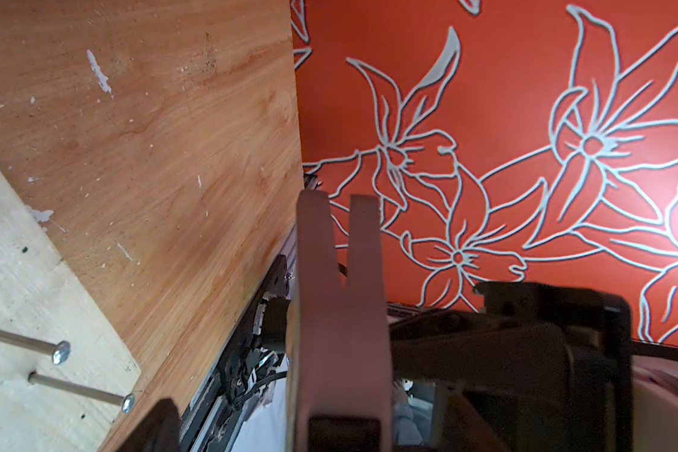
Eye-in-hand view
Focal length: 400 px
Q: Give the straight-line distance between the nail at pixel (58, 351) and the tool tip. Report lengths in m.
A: roughly 0.094 m
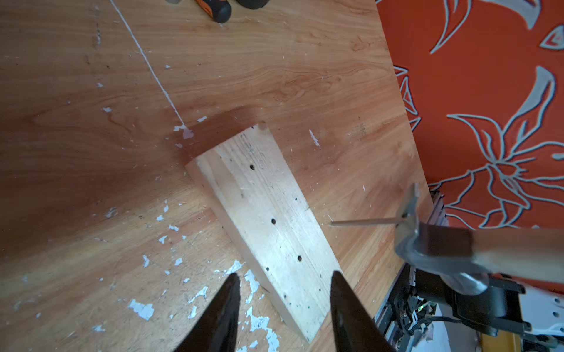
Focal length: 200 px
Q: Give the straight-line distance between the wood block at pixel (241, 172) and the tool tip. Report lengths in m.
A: roughly 0.100 m
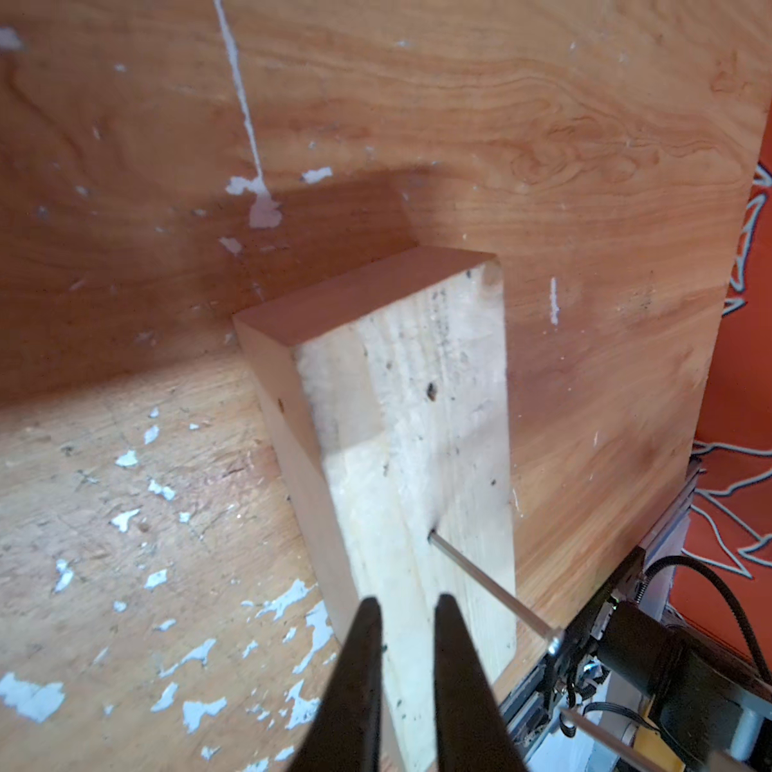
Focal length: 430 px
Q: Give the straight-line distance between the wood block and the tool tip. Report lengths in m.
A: roughly 0.060 m
